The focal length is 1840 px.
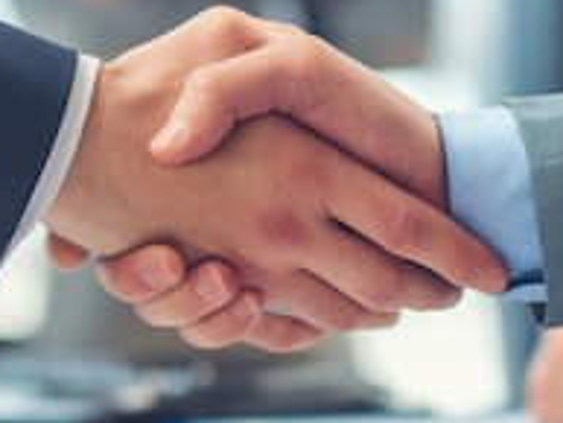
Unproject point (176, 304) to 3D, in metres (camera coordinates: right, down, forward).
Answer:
(-0.07, 0.06, 1.22)

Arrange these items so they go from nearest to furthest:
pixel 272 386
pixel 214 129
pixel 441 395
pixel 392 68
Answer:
pixel 214 129 → pixel 272 386 → pixel 392 68 → pixel 441 395

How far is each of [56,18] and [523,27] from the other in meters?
2.27

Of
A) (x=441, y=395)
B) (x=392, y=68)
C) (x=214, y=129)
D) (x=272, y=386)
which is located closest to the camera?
(x=214, y=129)

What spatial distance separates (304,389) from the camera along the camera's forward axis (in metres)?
1.69

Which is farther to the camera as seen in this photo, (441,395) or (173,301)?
(441,395)

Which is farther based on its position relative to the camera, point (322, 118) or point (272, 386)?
point (272, 386)

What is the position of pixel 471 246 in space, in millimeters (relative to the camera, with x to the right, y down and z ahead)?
(116, 21, 1140)

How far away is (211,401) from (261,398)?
0.19ft

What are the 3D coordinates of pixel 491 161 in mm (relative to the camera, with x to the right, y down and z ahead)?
(126, -30, 1126)

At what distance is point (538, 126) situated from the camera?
1.02 meters

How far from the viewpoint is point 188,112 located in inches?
44.9

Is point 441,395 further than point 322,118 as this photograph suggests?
Yes

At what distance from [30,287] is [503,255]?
3.20m

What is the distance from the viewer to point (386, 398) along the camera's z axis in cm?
172

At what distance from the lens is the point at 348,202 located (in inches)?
45.7

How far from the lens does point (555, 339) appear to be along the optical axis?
146 centimetres

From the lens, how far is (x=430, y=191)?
1.17 metres

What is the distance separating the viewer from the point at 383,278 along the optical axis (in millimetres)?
1195

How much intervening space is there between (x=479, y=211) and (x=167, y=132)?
198 mm

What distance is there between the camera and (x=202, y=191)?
119 cm

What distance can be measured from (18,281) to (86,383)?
2651mm

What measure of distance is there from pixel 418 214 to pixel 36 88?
250 millimetres
